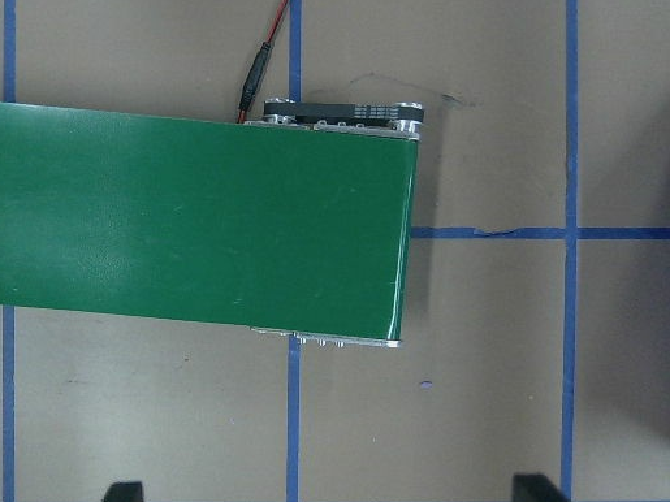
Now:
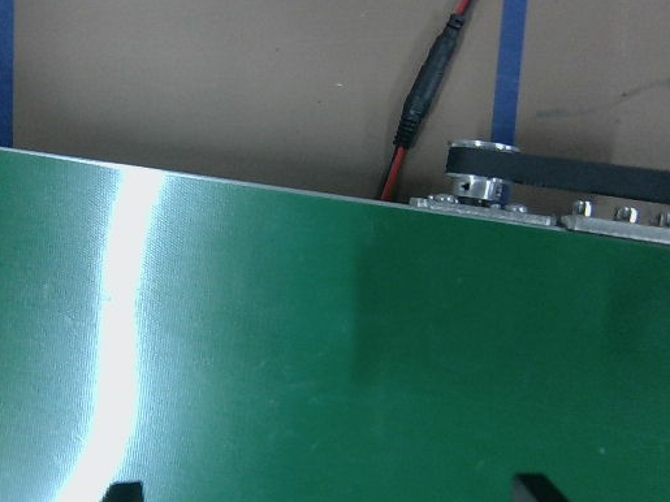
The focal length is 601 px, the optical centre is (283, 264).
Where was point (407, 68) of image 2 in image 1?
[244, 69]
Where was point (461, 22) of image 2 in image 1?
[268, 46]
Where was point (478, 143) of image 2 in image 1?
[277, 99]
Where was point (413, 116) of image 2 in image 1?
[248, 93]
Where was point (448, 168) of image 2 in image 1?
[264, 113]
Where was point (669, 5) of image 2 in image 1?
[367, 38]
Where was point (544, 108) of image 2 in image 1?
[314, 89]
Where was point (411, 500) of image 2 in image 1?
[255, 266]
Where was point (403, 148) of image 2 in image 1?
[244, 111]
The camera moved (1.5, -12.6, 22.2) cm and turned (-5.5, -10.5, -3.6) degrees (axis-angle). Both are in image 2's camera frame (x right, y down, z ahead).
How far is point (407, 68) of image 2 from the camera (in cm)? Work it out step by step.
Same point in image 1: (244, 69)
Lens distortion: small
With the camera's turn undone = (244, 69) rotated by (5.5, 10.5, 3.6) degrees = (370, 3)
Parallax in y = 3 - 68 = -65 px
Pixels from centre = 3 - 264 = -261 px
Depth = (focal length · move down - pixels from centre · move ahead) / parallax = (601 · (-12.6) - (-261) · 22.2) / (-65) = (-7572.6 - (-5794.2)) / (-65) = -1778.4 / (-65) = 27.4 cm
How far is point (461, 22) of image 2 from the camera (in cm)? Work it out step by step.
Same point in image 1: (268, 46)
Lens distortion: small
With the camera's turn undone = (268, 46) rotated by (5.5, 10.5, 3.6) degrees = (397, -23)
Parallax in x = 397 - 461 = -64 px
Pixels from centre = 397 - 283 = 114 px
Depth = (focal length · move right - pixels from centre · move ahead) / parallax = (601 · 1.5 - 114 · 22.2) / (-64) = (901.5 - 2530.8) / (-64) = -1629.3 / (-64) = 25.5 cm
